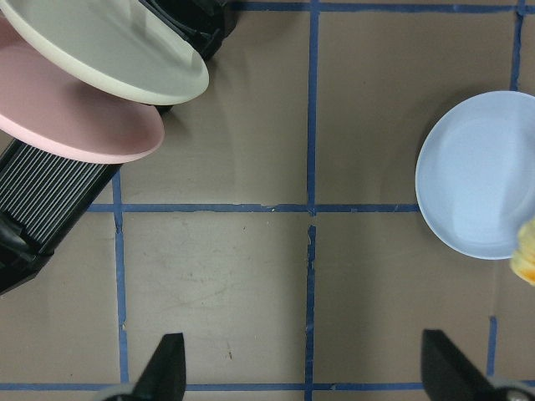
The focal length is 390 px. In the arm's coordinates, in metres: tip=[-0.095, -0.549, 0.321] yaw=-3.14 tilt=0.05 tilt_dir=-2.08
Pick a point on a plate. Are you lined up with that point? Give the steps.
Plate: pixel (476, 159)
Spot straight below the gripper: (275, 229)
Gap right in the picture ≈ 0.249 m
Gap up in the picture ≈ 0.083 m
Picture right, in the arm's axes = (cos(yaw), sin(yaw)) = (cos(-3.14), sin(-3.14)) = (-1.000, -0.002)
Picture up, in the arm's axes = (-sin(yaw), cos(yaw)) = (0.002, -1.000)
Move = gap right × picture right + gap up × picture up = 0.249 × (-1.000, -0.002) + 0.083 × (0.002, -1.000) = (-0.249, -0.083) m
New position = tip + move = (-0.095, -0.549) + (-0.249, -0.083) = (-0.344, -0.632) m
Length of the move = √((-0.249)² + (-0.083)²) = 0.262 m
Lined up (within 0.02 m)? 0.262 ≥ 0.02, so no
